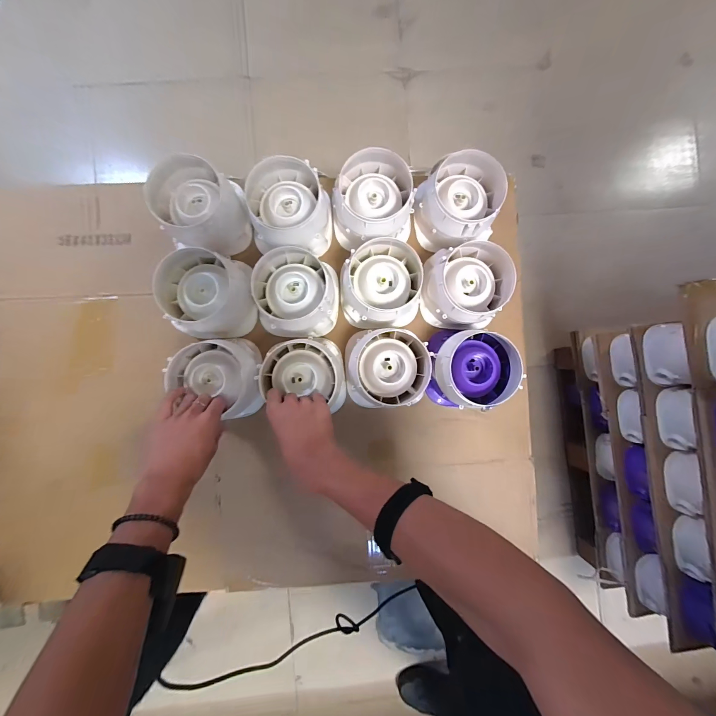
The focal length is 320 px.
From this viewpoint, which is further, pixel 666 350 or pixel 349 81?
pixel 349 81

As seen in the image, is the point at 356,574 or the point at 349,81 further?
the point at 349,81

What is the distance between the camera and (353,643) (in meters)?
1.027

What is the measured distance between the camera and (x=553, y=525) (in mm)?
1122

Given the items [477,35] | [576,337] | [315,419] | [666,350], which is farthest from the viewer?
[477,35]

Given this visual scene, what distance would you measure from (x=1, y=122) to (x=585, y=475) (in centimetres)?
214.7

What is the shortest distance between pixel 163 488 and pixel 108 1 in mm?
1491

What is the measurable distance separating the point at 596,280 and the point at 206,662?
1.670 m

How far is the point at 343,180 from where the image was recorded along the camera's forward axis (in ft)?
1.780

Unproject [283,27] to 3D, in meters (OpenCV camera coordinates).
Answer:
(-0.235, -1.044, 1.005)

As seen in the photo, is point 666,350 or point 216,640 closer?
point 666,350

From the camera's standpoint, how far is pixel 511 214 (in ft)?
1.920

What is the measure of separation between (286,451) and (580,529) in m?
1.087

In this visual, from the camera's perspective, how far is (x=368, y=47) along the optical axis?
3.393 ft

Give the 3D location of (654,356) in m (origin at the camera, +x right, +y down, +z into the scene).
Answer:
(0.655, -0.004, 0.702)

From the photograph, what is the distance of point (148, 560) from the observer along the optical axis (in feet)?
0.981

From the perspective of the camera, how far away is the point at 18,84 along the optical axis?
1001 mm

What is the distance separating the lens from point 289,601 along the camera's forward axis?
1000 millimetres

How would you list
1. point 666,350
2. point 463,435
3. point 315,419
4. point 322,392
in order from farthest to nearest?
point 666,350 > point 463,435 > point 322,392 > point 315,419

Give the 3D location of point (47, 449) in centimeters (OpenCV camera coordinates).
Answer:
(-52.5, 15.5, 53.8)

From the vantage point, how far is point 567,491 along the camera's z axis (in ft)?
3.571

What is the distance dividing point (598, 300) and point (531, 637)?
1083 mm

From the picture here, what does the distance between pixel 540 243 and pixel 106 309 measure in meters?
1.282
